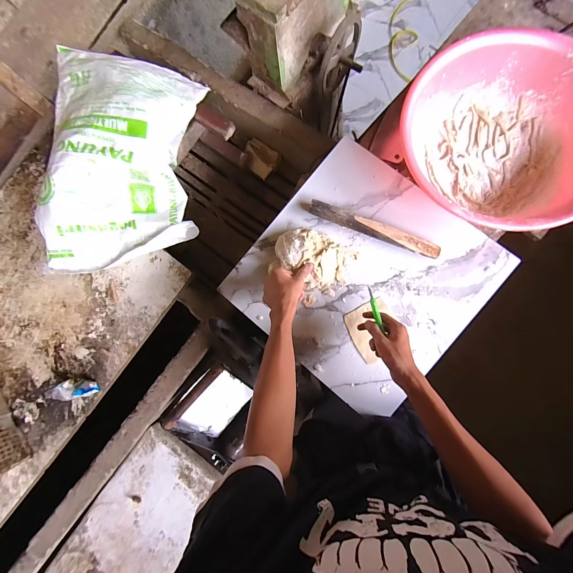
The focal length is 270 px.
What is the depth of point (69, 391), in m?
0.796
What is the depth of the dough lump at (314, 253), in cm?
60.6
